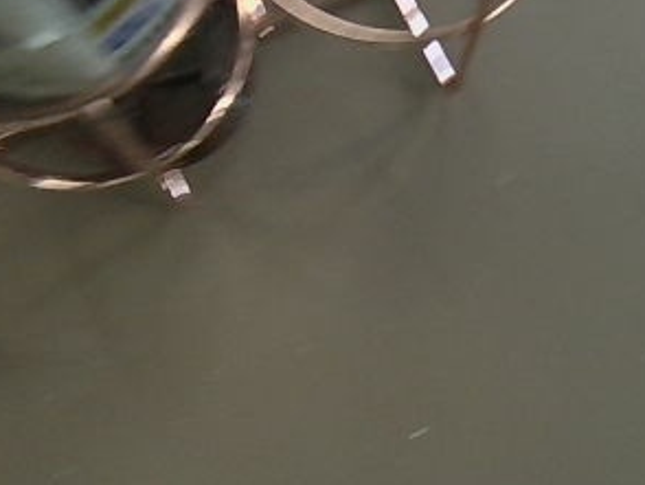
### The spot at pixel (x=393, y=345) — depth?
Roughly 323 millimeters.

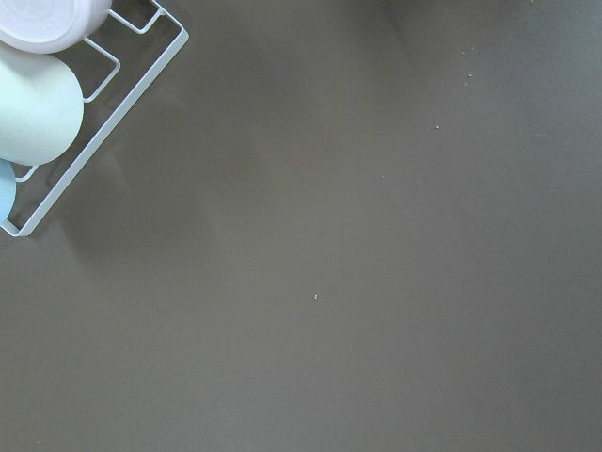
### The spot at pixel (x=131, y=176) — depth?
Roughly 381 millimeters.

